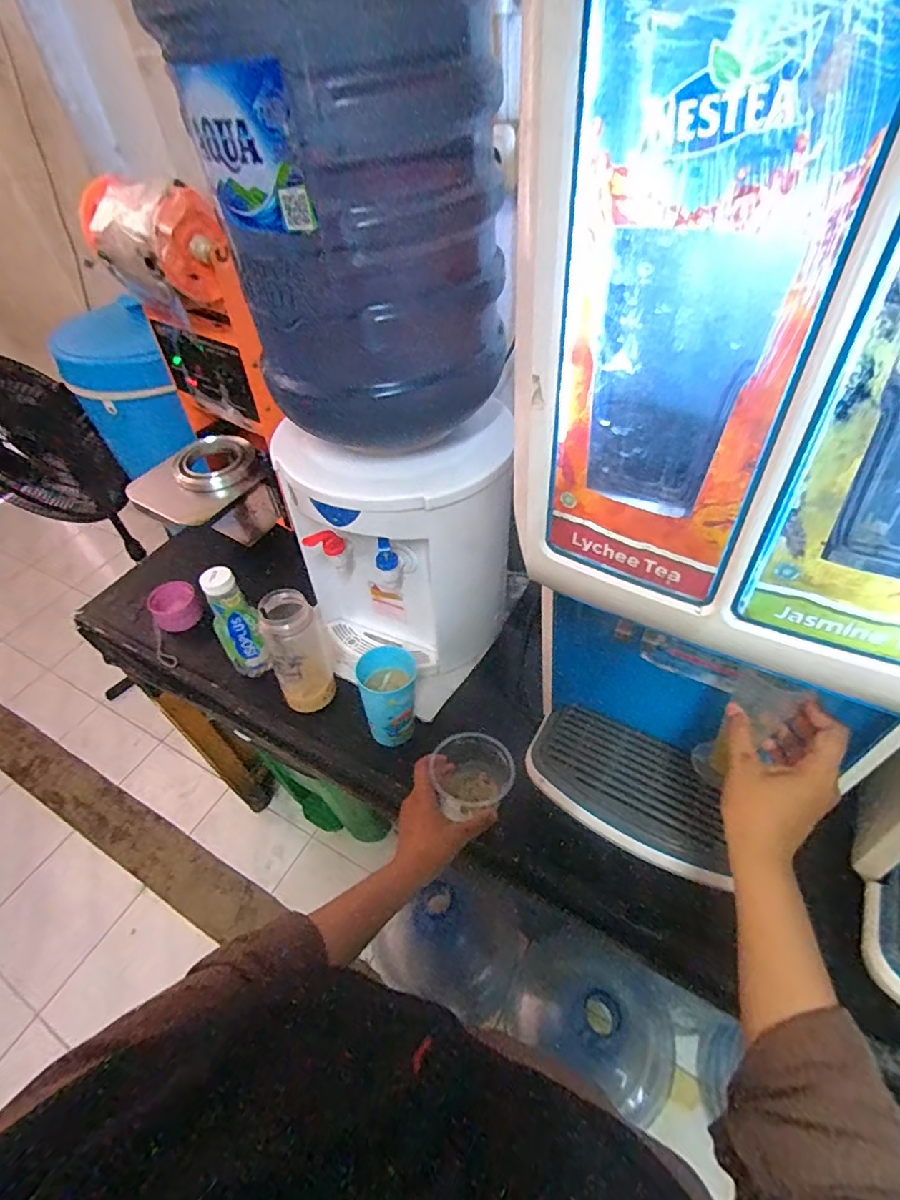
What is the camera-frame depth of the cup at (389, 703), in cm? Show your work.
Edge pixels: (379, 646), (399, 746)
True span across the line of sight ≈ 13.2 cm
Span in the image = √((399 − 379)² + (746 − 646)²) = 102 px
Focal length ≈ 540 px
Distance = focal length × true span ÷ span in the image = 540 × 13.2 ÷ 102 = 69.9 cm
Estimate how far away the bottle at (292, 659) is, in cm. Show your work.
Edge pixels: (279, 589), (318, 712)
True span across the line of sight ≈ 17.3 cm
Span in the image = √((318 − 279)² + (712 − 589)²) = 129 px
Distance = focal length × true span ÷ span in the image = 540 × 17.3 ÷ 129 = 72.4 cm
